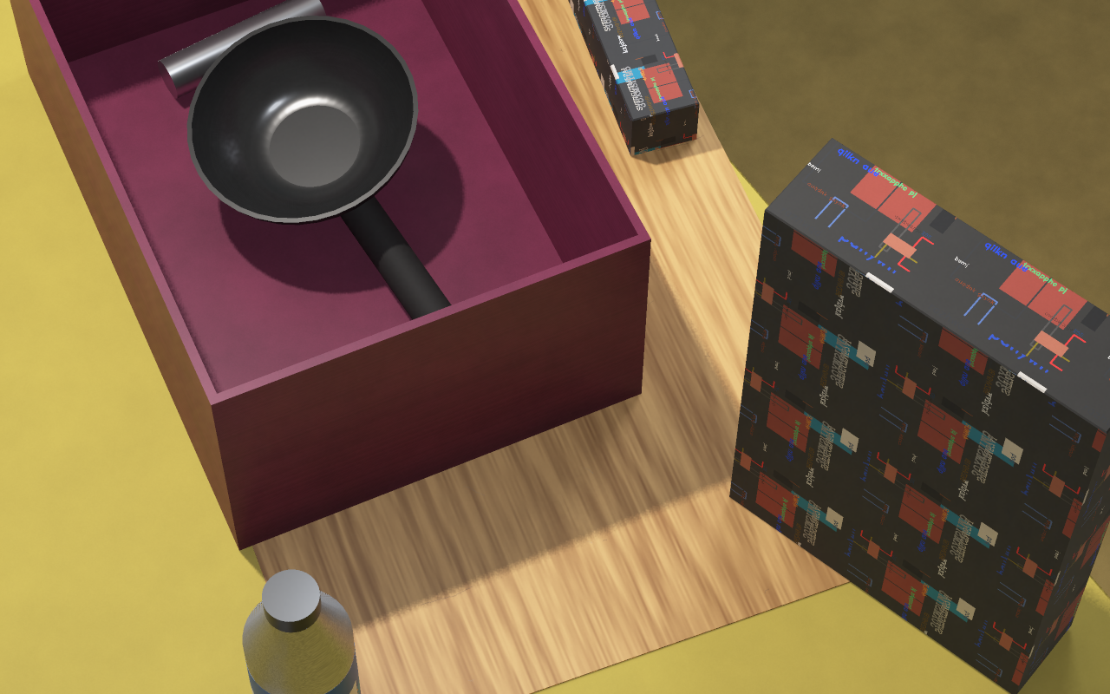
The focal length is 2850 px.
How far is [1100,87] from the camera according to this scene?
294.0 centimetres

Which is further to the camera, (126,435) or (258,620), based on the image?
(126,435)

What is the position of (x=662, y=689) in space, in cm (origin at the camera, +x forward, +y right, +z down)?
(162.3, 6.1, 19.5)

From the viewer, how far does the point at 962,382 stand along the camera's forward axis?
4.644 ft

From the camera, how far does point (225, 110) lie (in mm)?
1776

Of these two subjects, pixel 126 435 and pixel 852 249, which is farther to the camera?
pixel 126 435

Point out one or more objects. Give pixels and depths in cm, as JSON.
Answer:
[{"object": "bowl", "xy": [303, 120], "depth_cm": 178.3}]

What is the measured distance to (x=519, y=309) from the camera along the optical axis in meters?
1.58

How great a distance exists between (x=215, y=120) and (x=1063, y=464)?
0.62 m

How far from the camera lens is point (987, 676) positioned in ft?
5.33

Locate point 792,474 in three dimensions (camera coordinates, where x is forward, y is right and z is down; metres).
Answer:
(1.610, 0.134, 0.072)

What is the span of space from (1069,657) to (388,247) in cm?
47.5

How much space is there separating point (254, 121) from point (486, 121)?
150mm

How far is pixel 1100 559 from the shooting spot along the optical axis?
2658 mm

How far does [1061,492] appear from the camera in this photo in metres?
1.43

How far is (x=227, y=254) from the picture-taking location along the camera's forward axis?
176.9 cm

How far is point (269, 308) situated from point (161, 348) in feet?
0.34

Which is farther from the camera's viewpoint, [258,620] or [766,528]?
[766,528]
